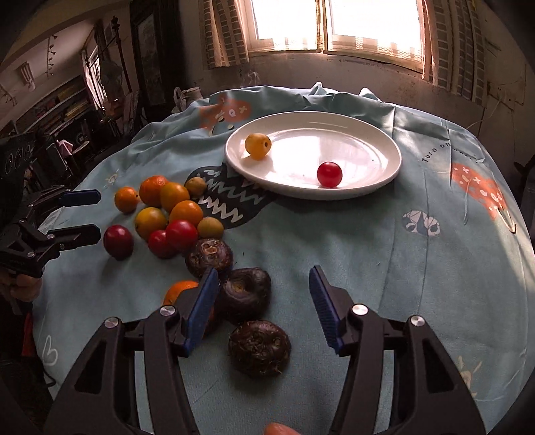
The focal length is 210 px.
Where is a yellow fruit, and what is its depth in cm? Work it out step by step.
Position in the image: (258, 146)
Edge pixels: (249, 155), (265, 134)
Apparent size = sqrt((265 - 249)^2 + (155 - 134)^2) = 26 px
True size ≈ 3.7 cm
Depth = focal length * true size / apparent size = 210 * 3.7 / 26 = 29.9 cm
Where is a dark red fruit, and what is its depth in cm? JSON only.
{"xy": [119, 242], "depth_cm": 18.8}
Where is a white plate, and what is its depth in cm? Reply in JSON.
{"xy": [384, 182], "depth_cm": 18.9}
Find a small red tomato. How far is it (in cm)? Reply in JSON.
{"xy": [328, 174], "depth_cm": 21.8}
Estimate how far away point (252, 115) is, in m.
0.433
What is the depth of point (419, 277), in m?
0.139
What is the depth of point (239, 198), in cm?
23.8
